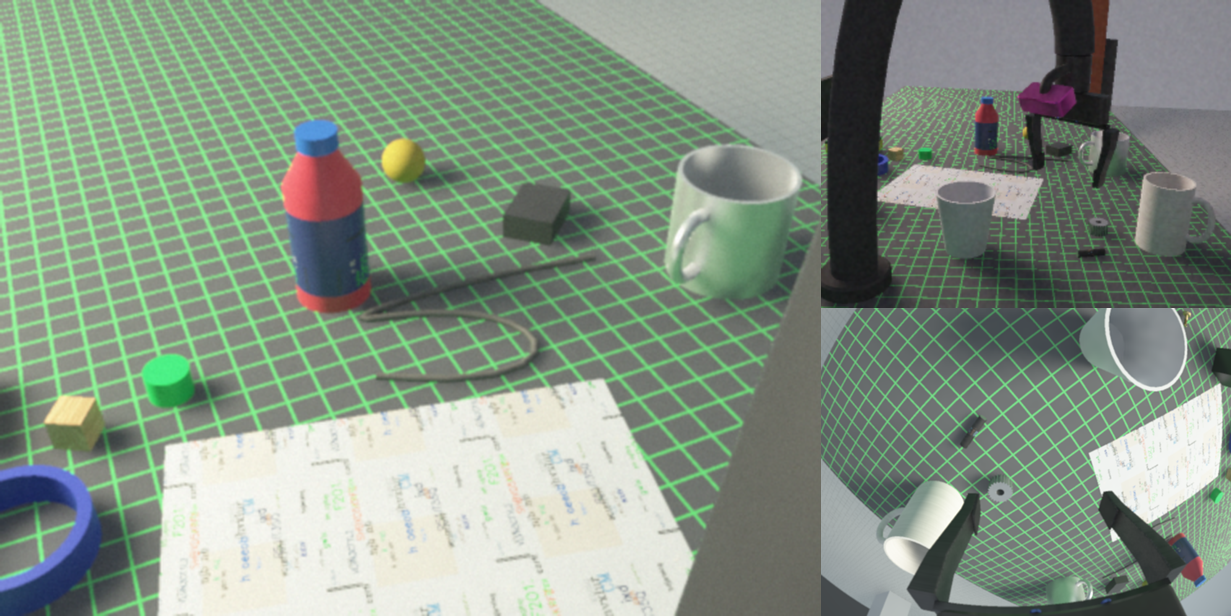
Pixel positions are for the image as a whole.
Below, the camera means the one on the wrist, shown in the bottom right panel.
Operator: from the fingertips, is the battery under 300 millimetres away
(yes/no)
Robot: Yes
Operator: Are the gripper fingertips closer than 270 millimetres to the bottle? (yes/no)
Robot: No
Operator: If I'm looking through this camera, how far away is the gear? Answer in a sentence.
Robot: The gear sits about 248 millimetres away.
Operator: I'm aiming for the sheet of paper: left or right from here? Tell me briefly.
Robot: Should be right.
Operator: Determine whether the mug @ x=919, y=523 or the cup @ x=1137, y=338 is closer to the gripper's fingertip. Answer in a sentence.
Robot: Closer one's the mug.
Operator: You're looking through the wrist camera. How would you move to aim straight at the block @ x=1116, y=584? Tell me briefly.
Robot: About 246 millimetres right and 335 millimetres down.
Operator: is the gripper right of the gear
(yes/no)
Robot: Yes
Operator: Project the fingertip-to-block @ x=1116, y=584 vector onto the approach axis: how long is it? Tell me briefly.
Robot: Something like 86 millimetres.
